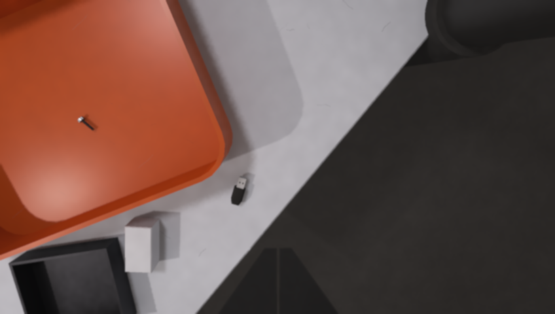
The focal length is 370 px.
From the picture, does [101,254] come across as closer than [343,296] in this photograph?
Yes

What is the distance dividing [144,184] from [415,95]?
91.4 centimetres

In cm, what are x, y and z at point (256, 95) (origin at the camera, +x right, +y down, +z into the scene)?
(-2.2, -6.6, 39.4)

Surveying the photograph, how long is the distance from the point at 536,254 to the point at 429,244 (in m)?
0.35

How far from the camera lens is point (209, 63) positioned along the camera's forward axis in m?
0.39

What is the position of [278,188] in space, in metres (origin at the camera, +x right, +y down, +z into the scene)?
(0.001, 0.036, 0.414)

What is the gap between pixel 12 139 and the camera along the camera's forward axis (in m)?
0.40

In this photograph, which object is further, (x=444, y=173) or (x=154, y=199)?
(x=444, y=173)

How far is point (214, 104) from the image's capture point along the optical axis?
13.73 inches

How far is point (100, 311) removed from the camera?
0.43 m

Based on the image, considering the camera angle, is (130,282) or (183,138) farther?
(130,282)

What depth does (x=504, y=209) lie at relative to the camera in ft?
3.84

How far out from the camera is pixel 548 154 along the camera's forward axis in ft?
3.73

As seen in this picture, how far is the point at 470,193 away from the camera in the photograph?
1.16 meters

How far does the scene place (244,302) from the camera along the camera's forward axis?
0.09 meters

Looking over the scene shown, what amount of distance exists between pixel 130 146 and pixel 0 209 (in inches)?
6.49

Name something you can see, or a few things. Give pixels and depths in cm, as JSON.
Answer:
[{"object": "plug", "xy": [238, 191], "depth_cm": 40.2}, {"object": "tray", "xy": [74, 279], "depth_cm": 42.7}, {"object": "bin", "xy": [114, 95], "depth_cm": 38.9}, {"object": "bolt", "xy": [82, 120], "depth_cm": 38.8}, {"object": "block", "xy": [142, 244], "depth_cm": 39.3}]

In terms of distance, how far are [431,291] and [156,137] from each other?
1.14 meters
